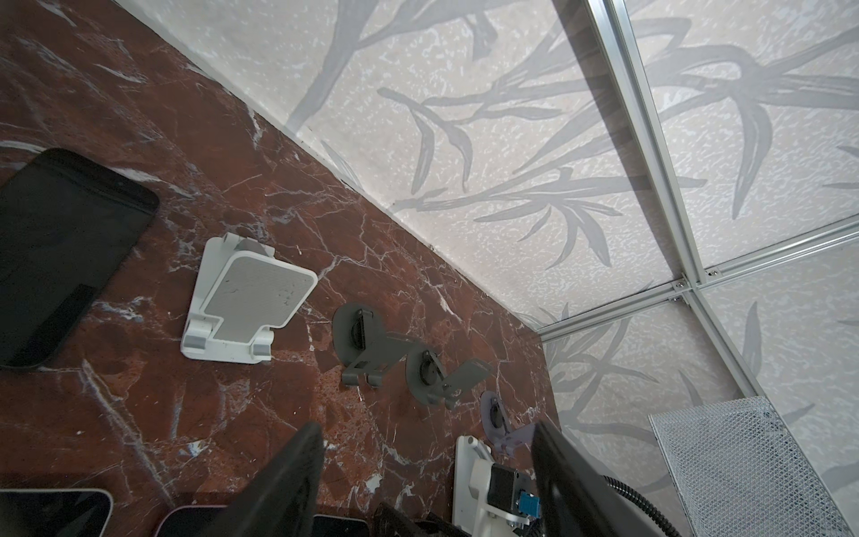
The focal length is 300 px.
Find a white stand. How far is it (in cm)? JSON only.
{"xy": [252, 289], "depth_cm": 23.0}
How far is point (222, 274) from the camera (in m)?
0.213
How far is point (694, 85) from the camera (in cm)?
41.6
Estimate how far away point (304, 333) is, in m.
0.327
